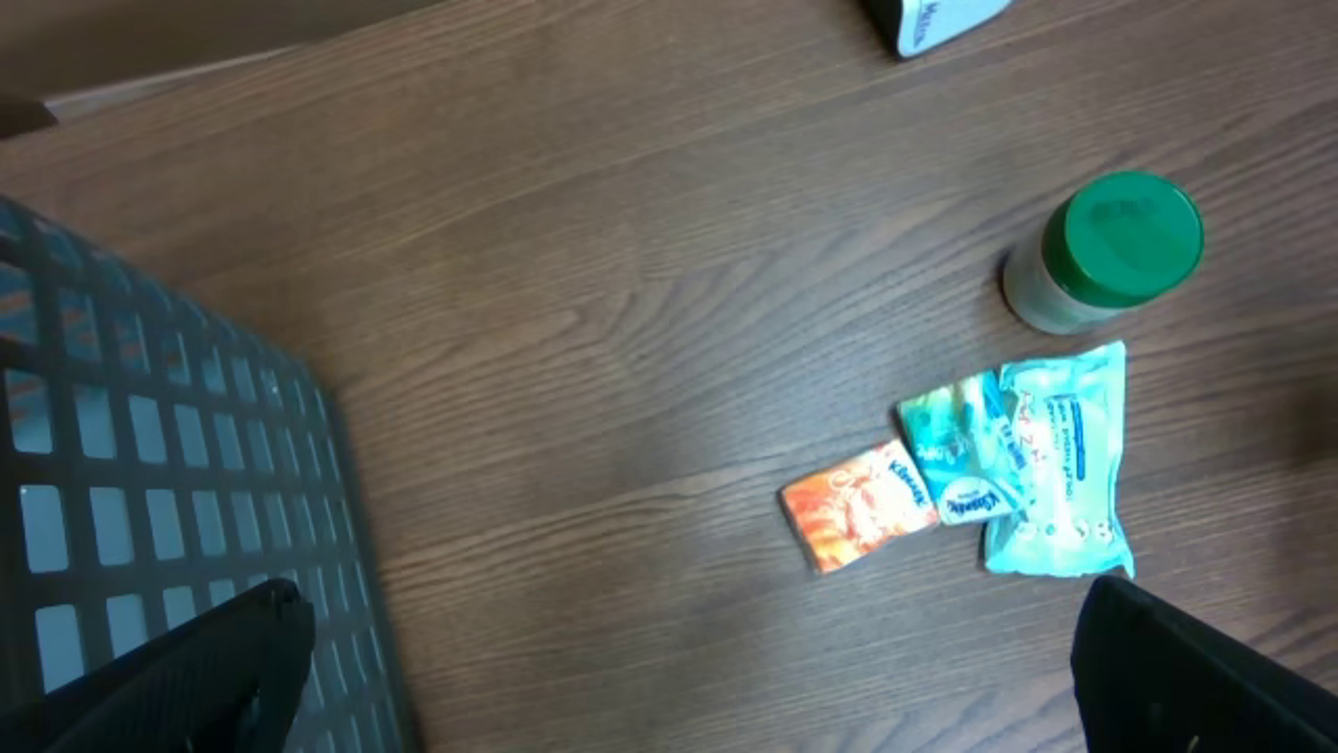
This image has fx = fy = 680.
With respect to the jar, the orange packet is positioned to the left in the frame.
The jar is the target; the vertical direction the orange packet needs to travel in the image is up.
